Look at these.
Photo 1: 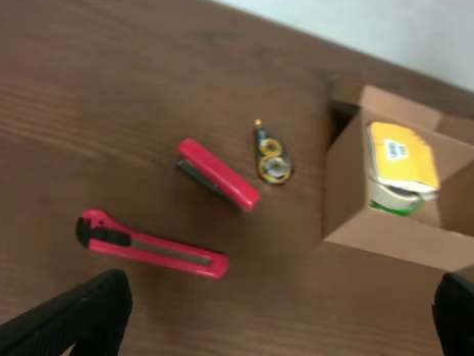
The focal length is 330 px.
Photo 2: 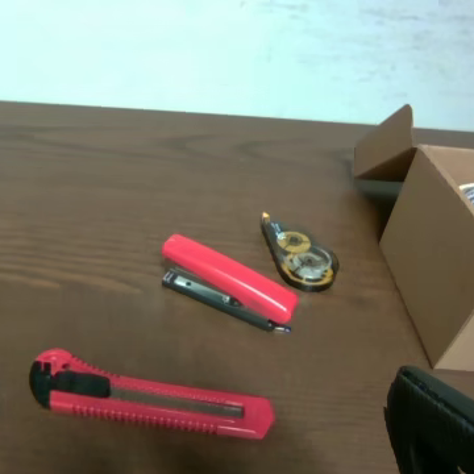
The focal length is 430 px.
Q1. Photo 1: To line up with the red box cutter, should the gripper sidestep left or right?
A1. left

